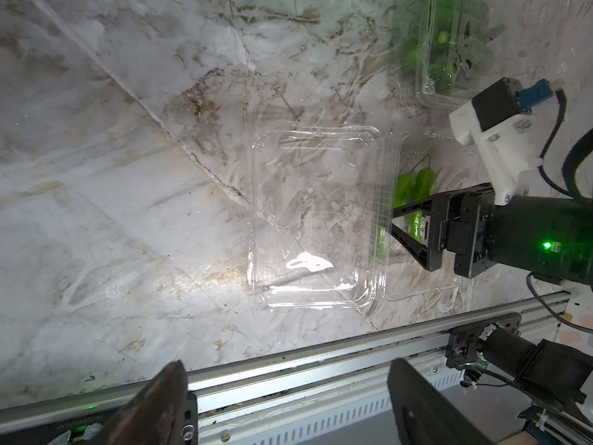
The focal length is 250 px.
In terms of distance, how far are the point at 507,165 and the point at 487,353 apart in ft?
1.248

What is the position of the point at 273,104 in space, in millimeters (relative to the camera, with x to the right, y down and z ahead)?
(-22, -104, 239)

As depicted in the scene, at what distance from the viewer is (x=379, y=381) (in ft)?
1.234

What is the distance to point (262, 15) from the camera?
222mm

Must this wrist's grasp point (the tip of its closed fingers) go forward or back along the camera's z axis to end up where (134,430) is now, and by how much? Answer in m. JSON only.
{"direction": "back", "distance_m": 0.032}

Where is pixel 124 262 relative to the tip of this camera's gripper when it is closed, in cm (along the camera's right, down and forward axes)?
(-14.7, -2.0, 11.8)

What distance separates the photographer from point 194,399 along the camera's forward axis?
25.3 cm

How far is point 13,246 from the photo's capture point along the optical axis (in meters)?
0.180

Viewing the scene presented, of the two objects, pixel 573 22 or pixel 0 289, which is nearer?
pixel 0 289

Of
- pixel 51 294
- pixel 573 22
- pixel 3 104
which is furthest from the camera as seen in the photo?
pixel 573 22

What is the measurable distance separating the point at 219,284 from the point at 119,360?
108 mm

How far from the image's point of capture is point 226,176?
233 mm

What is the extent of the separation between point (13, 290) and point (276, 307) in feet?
0.727

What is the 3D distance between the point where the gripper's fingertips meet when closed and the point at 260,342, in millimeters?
206

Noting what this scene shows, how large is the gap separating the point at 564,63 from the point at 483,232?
0.400m

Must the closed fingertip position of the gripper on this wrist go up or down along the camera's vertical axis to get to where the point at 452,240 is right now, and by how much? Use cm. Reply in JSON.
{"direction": "up", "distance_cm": 3.8}

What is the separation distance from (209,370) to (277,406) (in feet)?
0.349

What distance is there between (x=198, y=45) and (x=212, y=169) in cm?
9.3

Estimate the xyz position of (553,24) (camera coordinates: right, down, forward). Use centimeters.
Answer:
(37.1, -26.8, 38.3)

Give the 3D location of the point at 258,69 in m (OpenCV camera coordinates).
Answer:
(-0.035, -0.129, 0.228)

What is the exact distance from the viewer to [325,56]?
0.826 ft

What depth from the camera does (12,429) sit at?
0.197 m

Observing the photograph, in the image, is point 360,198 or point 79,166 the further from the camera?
point 360,198

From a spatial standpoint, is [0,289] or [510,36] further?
[510,36]

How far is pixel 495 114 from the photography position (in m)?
0.212

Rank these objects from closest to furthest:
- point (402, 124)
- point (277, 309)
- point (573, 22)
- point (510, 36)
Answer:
point (277, 309) < point (402, 124) < point (510, 36) < point (573, 22)

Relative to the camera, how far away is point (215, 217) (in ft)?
0.774
